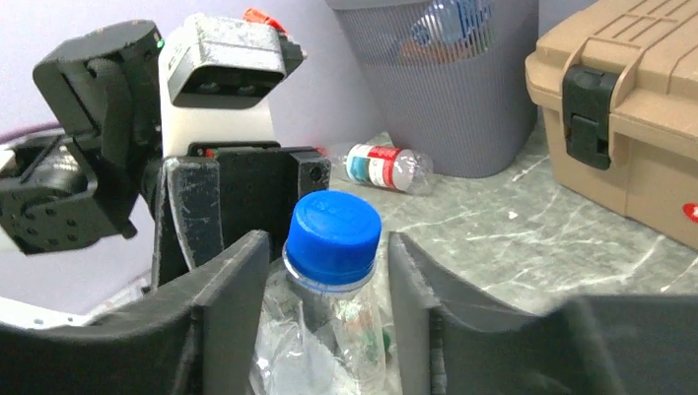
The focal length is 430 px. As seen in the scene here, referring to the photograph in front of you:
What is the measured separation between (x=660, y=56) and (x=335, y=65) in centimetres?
47.8

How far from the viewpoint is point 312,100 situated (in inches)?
28.88

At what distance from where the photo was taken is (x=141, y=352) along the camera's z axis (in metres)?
0.05

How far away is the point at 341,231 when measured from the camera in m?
0.13

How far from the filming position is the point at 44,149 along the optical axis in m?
0.29

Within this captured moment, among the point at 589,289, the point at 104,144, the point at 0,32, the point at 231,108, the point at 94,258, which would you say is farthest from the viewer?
the point at 94,258

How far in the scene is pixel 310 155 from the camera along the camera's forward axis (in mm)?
226

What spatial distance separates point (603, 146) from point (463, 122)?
0.18m

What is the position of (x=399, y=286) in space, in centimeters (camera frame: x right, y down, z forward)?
(1.1, 1.9, 9.4)

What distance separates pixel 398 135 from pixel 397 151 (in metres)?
0.03

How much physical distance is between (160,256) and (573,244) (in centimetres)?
46.3

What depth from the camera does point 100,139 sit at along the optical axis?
0.816 feet

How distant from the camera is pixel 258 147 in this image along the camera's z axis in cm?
22.1

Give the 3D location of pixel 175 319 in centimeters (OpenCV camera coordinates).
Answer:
(-2.9, 2.1, 7.2)

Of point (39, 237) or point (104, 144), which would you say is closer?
point (104, 144)

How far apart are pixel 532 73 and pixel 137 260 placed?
66.4cm

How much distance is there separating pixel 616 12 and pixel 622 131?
0.13 meters

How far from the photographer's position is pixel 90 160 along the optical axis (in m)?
0.25

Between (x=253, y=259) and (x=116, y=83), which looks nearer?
(x=253, y=259)

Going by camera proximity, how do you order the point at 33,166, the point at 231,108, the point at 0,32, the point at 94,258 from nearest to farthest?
1. the point at 231,108
2. the point at 33,166
3. the point at 0,32
4. the point at 94,258

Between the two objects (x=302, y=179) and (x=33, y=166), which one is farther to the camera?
(x=33, y=166)

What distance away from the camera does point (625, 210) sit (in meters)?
0.49

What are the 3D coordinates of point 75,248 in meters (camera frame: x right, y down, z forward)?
(-0.181, 0.034, 0.279)
